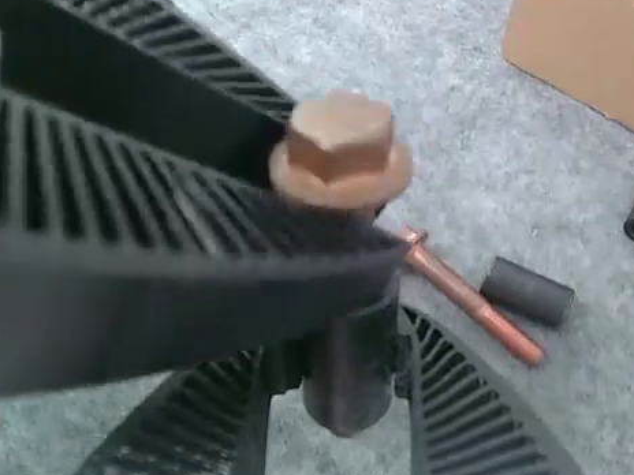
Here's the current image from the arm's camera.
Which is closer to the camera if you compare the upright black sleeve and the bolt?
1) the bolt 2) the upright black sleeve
1) the bolt
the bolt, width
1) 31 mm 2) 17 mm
2) 17 mm
